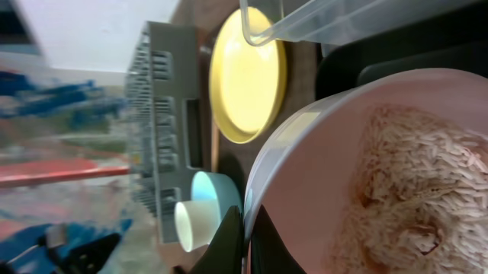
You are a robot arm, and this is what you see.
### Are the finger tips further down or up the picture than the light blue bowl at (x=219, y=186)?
Down

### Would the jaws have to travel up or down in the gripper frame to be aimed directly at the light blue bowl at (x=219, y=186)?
Down

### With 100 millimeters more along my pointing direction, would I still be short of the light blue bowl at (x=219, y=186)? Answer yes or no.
Yes

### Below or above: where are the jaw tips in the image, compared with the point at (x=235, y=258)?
Above

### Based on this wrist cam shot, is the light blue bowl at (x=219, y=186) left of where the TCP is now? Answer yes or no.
Yes

